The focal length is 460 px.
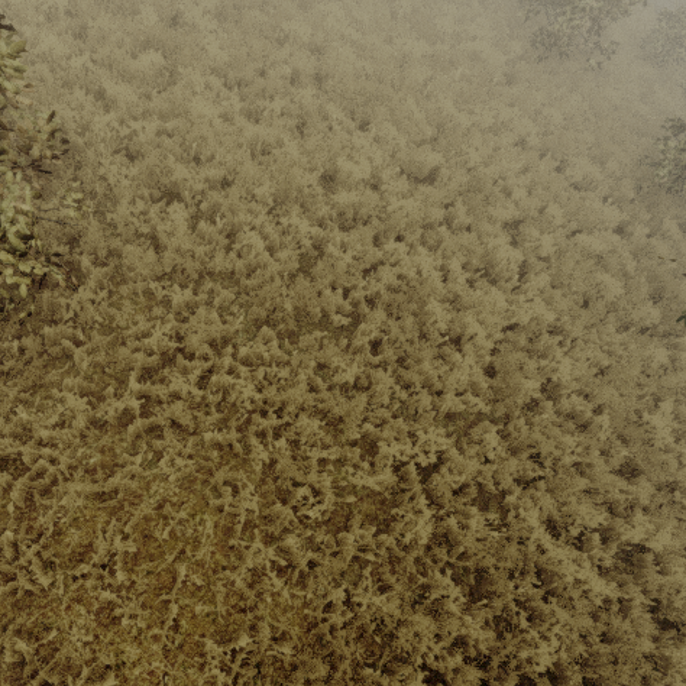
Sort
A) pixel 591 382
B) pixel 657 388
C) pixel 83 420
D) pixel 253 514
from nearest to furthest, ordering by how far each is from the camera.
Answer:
pixel 83 420
pixel 253 514
pixel 591 382
pixel 657 388

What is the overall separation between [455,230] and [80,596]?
8.08m

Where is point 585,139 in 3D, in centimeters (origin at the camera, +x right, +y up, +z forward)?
(631, 533, 1250)

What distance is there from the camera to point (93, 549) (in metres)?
4.93

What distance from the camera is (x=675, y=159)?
11548 millimetres

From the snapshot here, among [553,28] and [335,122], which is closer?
[335,122]

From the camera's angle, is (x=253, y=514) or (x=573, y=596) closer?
(x=253, y=514)

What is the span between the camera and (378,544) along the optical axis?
6.00m

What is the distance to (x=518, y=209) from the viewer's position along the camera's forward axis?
10.2 metres

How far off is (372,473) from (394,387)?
4.06 feet

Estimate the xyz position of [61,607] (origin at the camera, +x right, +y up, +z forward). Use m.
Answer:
(-2.66, -2.49, 4.23)

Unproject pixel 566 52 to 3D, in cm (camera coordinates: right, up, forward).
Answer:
(648, 847, 1386)

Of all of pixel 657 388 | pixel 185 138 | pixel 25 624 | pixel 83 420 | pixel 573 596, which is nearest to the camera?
pixel 25 624

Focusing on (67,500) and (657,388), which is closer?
(67,500)

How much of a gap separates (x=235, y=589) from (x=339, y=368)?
10.6ft

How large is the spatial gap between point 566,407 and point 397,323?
338 cm

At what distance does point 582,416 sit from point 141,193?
26.7 feet

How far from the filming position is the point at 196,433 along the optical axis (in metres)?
5.89

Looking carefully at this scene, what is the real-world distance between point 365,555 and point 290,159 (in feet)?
20.2

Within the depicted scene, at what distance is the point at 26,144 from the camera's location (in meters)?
4.95

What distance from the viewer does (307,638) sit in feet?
17.4

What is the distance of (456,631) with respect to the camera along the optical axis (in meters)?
5.83

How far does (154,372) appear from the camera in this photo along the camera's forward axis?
605 centimetres
